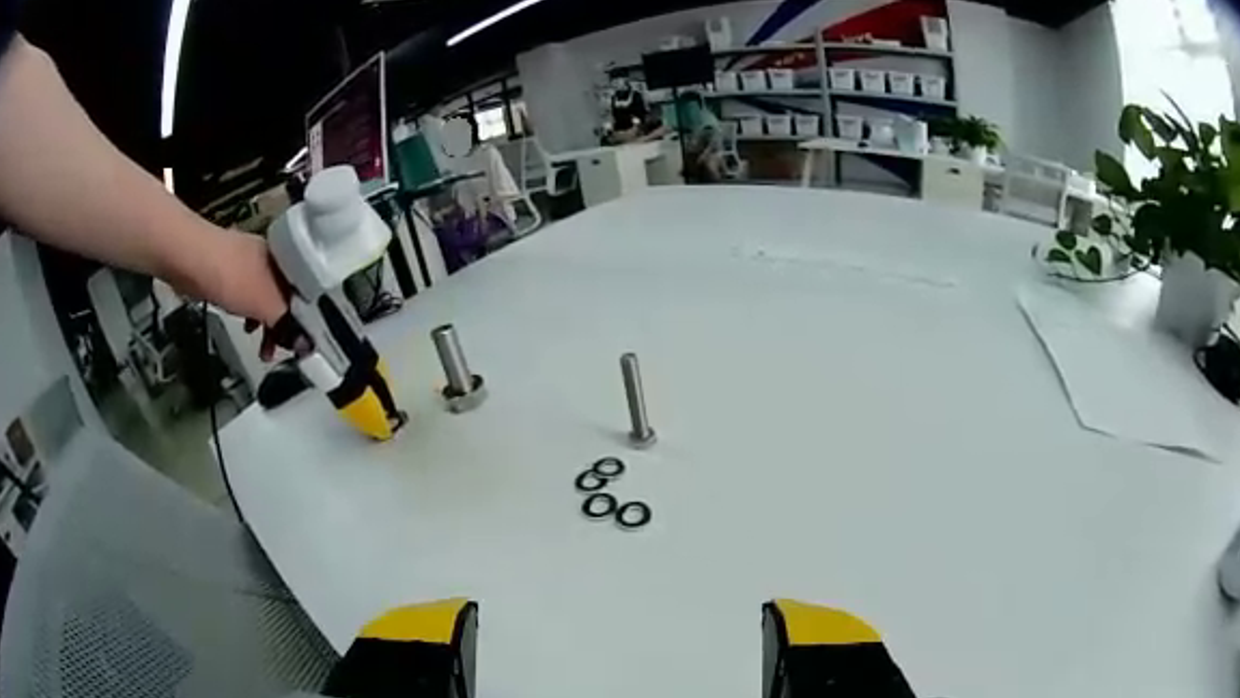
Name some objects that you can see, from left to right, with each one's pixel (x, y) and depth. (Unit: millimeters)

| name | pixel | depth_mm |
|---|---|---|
| silver metal bolt | [463, 391] | 350 |
| silver metal bolt | [640, 434] | 280 |
| black monitor | [689, 65] | 3092 |
| white storage bin | [840, 78] | 3424 |

